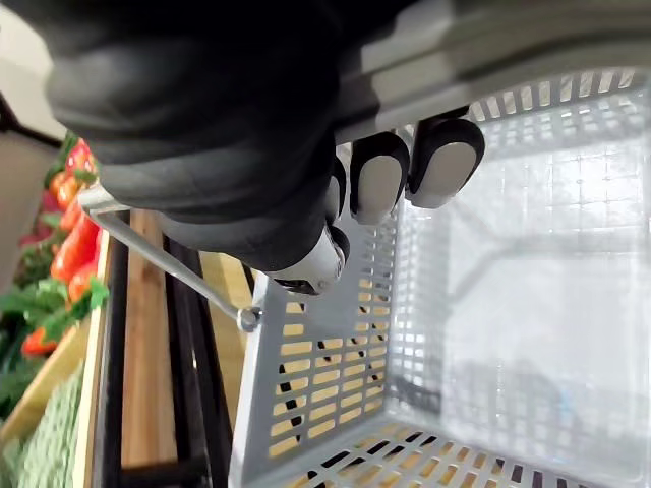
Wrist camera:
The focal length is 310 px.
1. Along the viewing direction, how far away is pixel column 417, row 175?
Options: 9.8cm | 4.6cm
9.8cm
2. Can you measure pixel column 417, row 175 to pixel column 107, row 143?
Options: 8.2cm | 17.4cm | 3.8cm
8.2cm
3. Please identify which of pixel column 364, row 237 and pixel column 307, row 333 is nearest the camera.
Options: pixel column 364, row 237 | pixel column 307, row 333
pixel column 307, row 333
